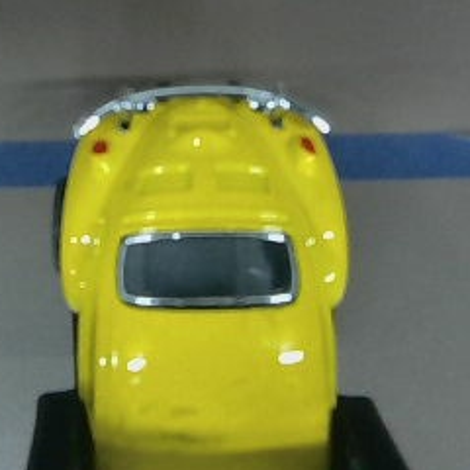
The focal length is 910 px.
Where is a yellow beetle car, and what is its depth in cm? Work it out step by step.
Location: (198, 230)
Endpoints: (77, 338), (333, 338)
Size in pixels = 333 − 77 = 256 px
Physical size ≈ 4.0 cm
Distance from the camera = focal length × physical size ÷ size in pixels = 910 × 4.0 ÷ 256 = 14.2 cm
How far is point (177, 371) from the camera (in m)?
0.132
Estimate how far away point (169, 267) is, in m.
0.138
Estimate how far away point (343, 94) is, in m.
0.168
